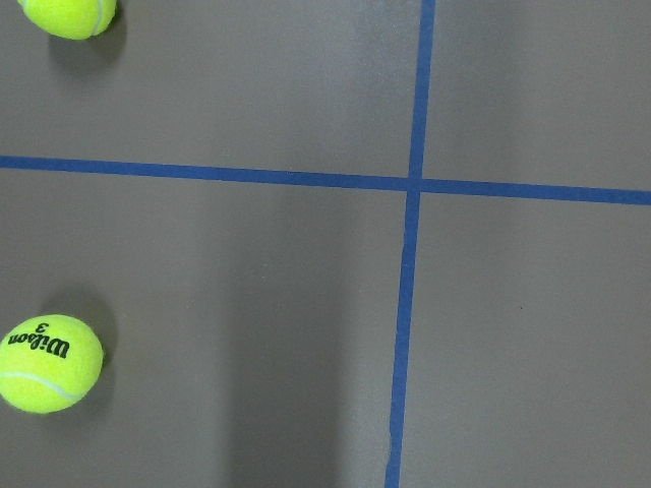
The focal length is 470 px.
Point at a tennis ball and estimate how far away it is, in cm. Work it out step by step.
Position in the image: (51, 356)
Edges: (51, 315), (51, 411)
Size in the image = 411 - 315 = 96 px
True size ≈ 6.6 cm
Depth = focal length × true size / size in the image = 470 × 6.6 / 96 = 32.3 cm
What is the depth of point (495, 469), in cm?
33.9
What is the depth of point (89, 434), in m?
0.373
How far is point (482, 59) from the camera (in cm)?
34.7
